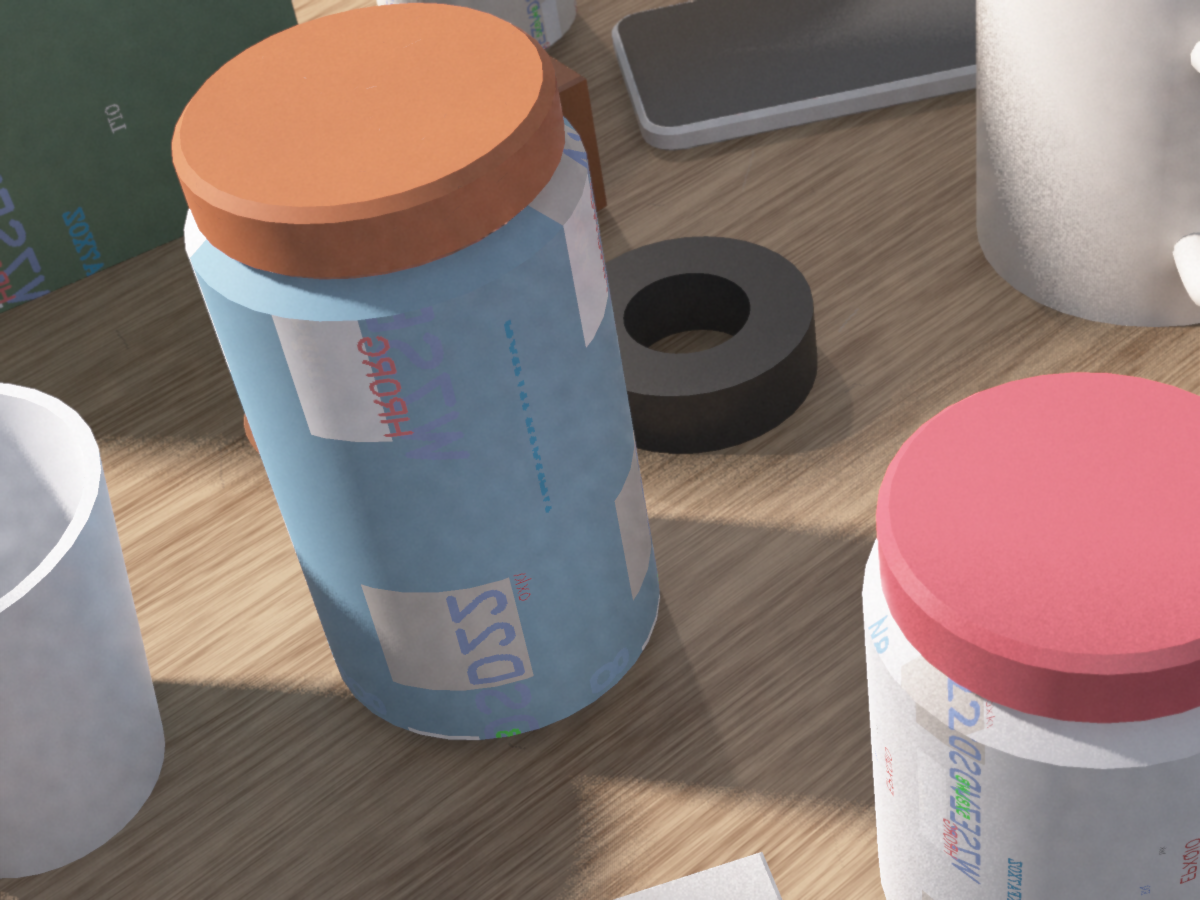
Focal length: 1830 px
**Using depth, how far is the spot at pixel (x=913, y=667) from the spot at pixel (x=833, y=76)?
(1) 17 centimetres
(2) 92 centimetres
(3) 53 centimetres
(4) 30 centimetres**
4

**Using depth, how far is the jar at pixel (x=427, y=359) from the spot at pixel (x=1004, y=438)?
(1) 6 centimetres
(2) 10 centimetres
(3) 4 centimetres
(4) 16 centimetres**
2

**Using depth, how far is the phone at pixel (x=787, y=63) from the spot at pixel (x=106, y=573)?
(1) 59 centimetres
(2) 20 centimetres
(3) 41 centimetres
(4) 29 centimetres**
4

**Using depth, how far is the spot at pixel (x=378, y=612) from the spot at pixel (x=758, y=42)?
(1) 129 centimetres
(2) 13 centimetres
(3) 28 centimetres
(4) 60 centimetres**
3

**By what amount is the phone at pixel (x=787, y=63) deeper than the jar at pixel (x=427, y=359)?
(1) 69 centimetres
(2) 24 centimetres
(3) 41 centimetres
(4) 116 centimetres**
2

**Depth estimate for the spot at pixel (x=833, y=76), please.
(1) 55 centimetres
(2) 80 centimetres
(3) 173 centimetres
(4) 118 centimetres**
1

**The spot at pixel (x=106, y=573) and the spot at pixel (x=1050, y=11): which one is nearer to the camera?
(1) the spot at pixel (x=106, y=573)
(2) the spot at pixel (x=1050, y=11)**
1

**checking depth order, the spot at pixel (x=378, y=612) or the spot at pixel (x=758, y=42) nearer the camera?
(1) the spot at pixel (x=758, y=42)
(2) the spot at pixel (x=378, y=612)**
2

